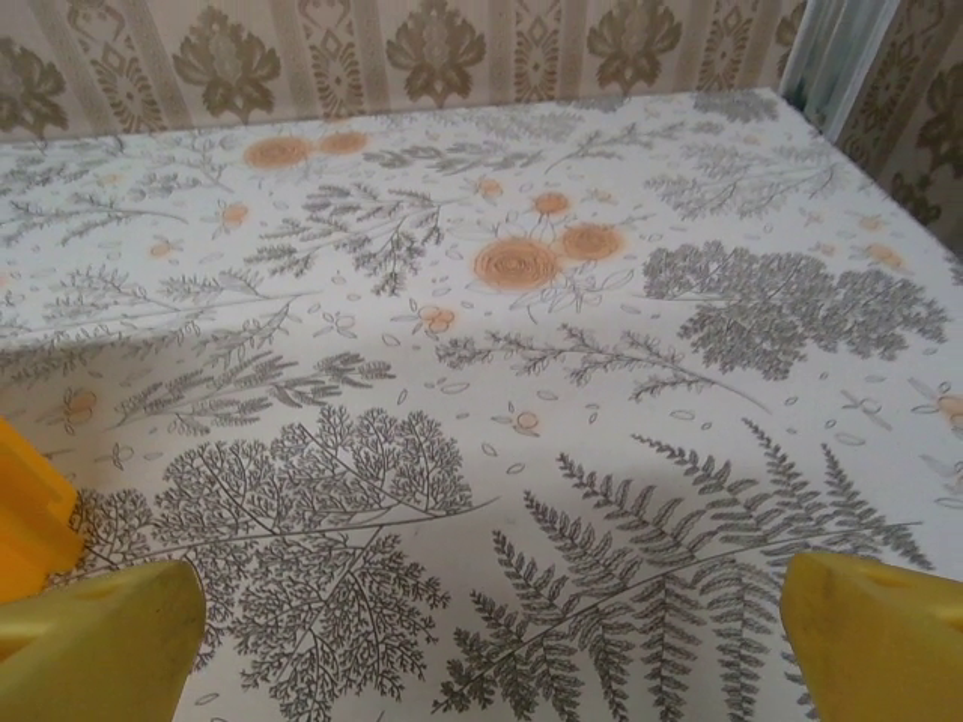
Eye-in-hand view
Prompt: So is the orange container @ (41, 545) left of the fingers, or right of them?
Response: Left.

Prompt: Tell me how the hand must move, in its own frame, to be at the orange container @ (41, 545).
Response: Left by 13.1 cm, down by 4.9 cm, forward by 6.3 cm.

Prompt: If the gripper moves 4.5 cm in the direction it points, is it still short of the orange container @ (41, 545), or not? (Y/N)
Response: Y.

